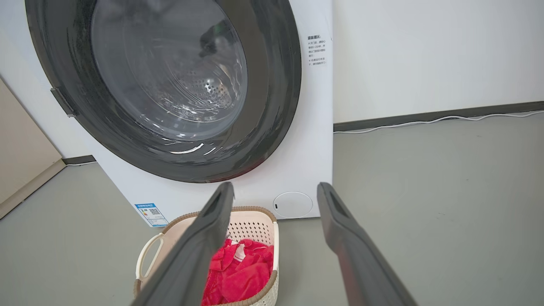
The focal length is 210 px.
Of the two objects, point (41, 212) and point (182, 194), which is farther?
point (41, 212)

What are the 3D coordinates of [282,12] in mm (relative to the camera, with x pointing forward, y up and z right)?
(327, 245, 18)

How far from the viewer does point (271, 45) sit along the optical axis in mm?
359

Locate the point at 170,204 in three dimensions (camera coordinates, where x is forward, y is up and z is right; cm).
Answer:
(66.2, -10.7, -31.4)

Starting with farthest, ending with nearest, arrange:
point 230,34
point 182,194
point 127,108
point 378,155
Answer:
point 378,155 → point 182,194 → point 127,108 → point 230,34

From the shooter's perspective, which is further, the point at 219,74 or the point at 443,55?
the point at 443,55

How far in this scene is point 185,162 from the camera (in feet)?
1.70

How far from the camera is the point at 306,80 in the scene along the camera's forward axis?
16.42 inches

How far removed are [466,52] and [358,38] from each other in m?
0.48

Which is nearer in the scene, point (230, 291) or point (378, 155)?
point (230, 291)

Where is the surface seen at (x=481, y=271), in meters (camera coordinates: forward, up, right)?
(0.440, -0.221, 0.457)

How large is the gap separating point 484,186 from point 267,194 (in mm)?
643

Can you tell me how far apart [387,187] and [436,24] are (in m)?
0.71

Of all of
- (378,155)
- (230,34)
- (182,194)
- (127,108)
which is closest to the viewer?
(230,34)

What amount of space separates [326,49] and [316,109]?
0.11 metres

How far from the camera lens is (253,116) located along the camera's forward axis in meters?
0.44

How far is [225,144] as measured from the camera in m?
0.48

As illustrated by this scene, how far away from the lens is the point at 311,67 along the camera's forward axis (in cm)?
40.4

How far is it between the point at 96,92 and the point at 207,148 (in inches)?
10.45

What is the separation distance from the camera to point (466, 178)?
0.64m

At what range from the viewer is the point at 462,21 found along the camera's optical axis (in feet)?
2.63

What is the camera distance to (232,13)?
33.9cm

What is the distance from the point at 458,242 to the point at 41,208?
1.71 m
